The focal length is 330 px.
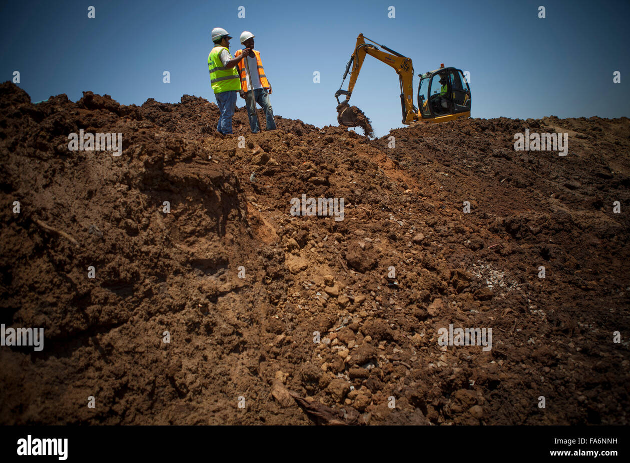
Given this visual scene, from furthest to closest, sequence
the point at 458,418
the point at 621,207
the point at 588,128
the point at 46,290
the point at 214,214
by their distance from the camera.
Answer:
the point at 588,128 > the point at 621,207 > the point at 214,214 > the point at 458,418 > the point at 46,290

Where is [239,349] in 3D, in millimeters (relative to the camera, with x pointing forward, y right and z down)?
(3254, -738, 1162)

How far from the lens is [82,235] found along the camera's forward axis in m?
2.95

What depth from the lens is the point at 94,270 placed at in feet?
9.53

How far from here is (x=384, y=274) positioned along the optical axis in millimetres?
4392

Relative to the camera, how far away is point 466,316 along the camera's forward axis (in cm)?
419

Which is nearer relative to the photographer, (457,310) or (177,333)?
(177,333)

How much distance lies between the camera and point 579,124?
10.7m

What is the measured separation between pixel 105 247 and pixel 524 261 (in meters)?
5.61

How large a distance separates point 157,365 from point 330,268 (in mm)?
2271

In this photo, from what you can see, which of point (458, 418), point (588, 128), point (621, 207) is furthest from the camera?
point (588, 128)

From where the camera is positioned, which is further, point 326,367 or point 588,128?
point 588,128

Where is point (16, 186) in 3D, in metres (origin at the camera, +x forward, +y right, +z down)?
(2.88, -2.60, -0.39)

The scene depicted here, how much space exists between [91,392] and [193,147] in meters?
2.60

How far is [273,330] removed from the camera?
3536 mm

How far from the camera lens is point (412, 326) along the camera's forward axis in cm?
391

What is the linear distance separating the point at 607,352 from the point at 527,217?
3.11 m

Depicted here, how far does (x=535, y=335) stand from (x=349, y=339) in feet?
7.23

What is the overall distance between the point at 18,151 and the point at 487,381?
16.6ft

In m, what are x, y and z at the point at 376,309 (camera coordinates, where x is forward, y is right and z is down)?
(3.96, 0.74, 0.94)

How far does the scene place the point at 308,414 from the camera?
3060 millimetres

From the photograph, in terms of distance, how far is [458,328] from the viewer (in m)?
3.98

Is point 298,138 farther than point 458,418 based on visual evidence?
Yes
